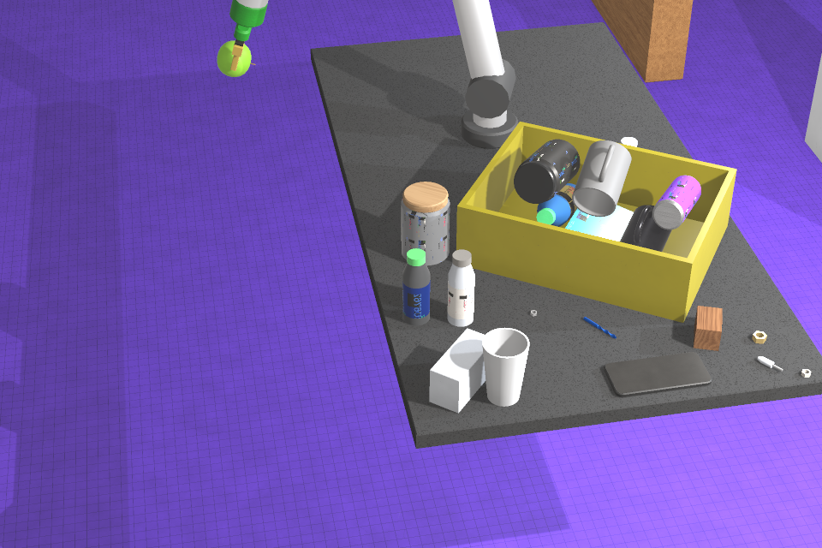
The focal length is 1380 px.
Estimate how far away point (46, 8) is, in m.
4.674
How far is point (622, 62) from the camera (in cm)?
294.6
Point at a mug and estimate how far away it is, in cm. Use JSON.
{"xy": [601, 178], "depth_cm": 232.4}
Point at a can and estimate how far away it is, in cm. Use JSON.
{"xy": [676, 202], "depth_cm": 226.2}
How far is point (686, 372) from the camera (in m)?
2.130
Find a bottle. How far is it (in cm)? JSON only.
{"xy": [461, 289], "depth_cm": 218.9}
